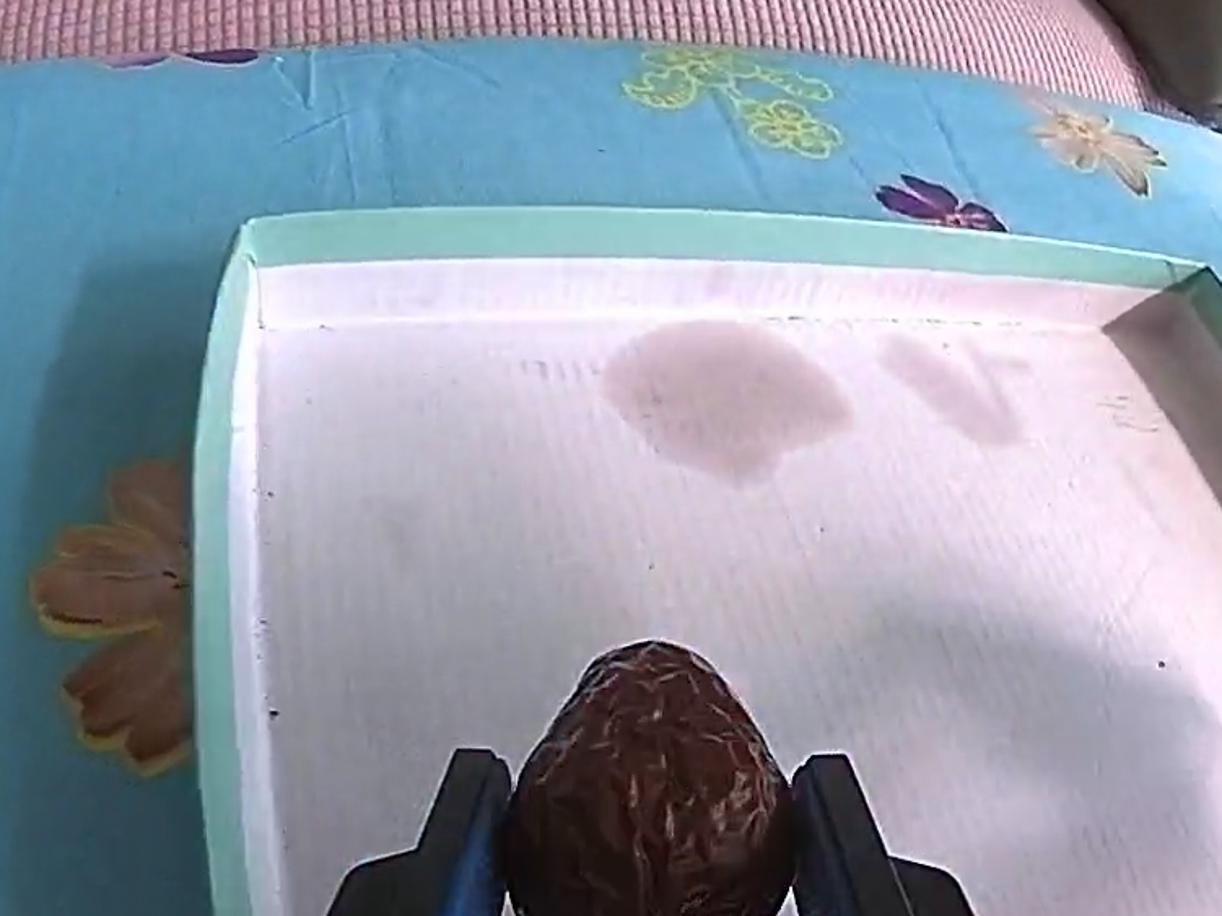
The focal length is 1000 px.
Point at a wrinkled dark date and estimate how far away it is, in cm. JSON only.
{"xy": [653, 804], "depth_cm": 10.6}
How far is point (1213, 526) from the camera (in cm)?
25.1
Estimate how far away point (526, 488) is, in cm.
20.6
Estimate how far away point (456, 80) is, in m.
0.295
